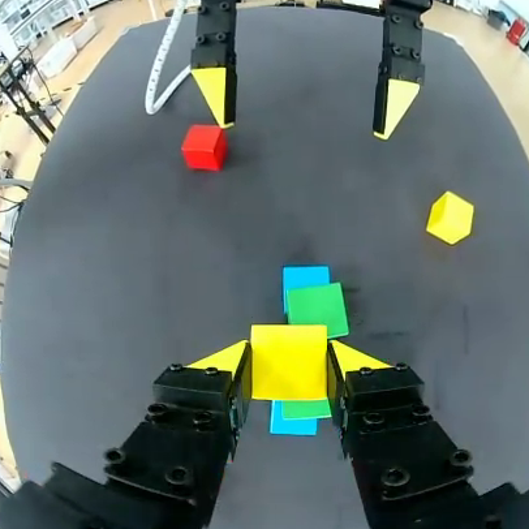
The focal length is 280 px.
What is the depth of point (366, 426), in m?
0.061
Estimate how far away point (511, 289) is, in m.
0.214
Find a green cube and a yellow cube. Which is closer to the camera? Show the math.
Green cube: at (312, 305), depth ≈ 14.4 cm
Yellow cube: at (451, 214), depth ≈ 20.4 cm
Depths: 14.4 < 20.4
Answer: green cube
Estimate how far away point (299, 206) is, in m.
0.230
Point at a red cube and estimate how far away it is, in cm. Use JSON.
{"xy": [205, 143], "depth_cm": 21.3}
